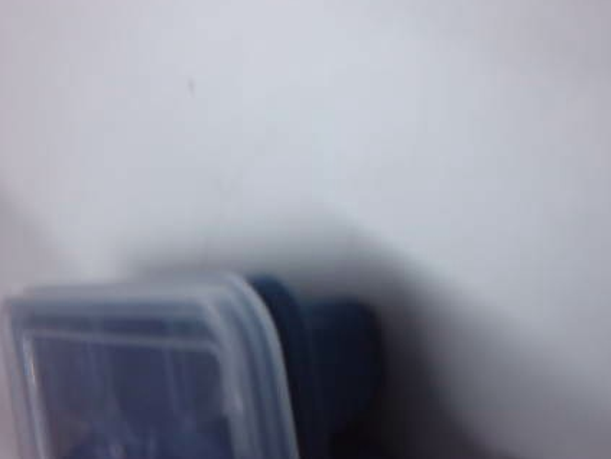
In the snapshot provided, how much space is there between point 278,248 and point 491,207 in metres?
0.057

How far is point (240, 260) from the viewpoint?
0.161 metres

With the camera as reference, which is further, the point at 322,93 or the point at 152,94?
the point at 152,94

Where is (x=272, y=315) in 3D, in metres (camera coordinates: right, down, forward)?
(-0.005, 0.013, 0.100)

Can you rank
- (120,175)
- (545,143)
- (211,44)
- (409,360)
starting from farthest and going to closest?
(120,175) → (211,44) → (409,360) → (545,143)

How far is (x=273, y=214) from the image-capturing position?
150mm

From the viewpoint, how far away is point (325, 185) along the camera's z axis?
0.447ft

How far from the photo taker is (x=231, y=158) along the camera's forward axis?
0.521 feet

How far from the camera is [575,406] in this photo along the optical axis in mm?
100

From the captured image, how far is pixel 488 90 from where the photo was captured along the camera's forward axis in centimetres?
10.7

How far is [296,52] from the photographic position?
0.139 m

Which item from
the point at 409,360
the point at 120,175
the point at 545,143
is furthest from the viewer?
the point at 120,175

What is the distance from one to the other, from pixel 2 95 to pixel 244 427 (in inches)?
8.27

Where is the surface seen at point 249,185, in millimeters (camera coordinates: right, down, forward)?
(-13, -10, 155)

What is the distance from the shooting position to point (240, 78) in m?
0.153

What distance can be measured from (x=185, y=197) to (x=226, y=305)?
8.2 cm

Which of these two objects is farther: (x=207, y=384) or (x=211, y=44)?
(x=211, y=44)

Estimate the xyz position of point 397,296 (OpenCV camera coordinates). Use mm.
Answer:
(18, 13, 125)

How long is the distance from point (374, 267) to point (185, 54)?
7.8 cm

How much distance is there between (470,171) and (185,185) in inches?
3.46

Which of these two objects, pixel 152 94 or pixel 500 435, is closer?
pixel 500 435

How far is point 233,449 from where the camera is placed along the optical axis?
0.101 m

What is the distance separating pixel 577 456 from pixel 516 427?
0.011 metres
